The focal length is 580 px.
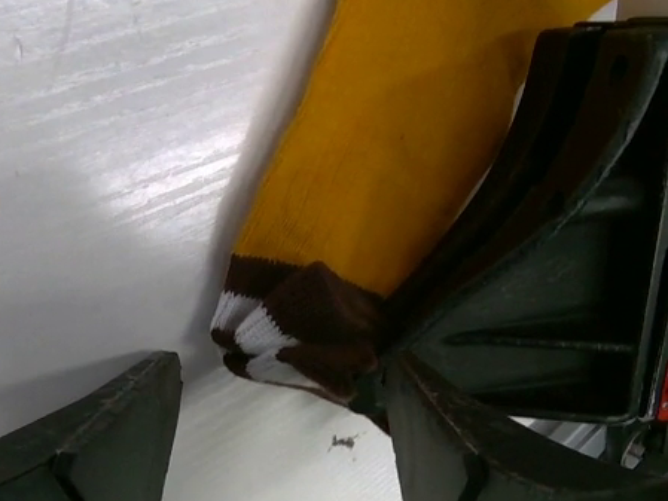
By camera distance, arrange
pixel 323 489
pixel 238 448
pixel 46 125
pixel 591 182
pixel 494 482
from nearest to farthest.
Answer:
pixel 494 482 → pixel 46 125 → pixel 591 182 → pixel 238 448 → pixel 323 489

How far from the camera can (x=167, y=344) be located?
0.147 m

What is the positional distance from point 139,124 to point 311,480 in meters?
0.131

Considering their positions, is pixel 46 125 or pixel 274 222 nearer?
pixel 46 125

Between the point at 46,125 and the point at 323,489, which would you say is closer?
the point at 46,125

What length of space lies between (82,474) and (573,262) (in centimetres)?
12.7

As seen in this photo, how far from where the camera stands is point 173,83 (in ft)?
0.436

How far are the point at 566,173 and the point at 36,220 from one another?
4.83 inches

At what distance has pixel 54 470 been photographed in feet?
0.258

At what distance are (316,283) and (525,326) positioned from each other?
0.061 meters

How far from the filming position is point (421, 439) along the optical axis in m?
0.116

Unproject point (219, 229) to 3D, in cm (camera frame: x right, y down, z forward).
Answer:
(-3.0, -0.5, 14.9)

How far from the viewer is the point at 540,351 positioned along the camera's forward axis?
16.5 centimetres

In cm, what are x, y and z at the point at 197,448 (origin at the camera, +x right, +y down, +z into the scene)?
(-3.9, 5.6, 16.1)

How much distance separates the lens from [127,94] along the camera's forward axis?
127 mm

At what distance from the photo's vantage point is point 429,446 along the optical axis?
0.109 m

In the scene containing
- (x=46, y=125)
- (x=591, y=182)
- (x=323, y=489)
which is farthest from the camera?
(x=323, y=489)

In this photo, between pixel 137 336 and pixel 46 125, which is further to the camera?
pixel 137 336

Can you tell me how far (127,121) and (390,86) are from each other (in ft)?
0.255

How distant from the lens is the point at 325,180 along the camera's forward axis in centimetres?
16.3

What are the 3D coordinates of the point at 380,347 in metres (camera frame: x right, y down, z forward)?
(0.013, 0.028, 0.168)

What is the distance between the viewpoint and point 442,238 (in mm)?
181

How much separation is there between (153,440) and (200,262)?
45mm
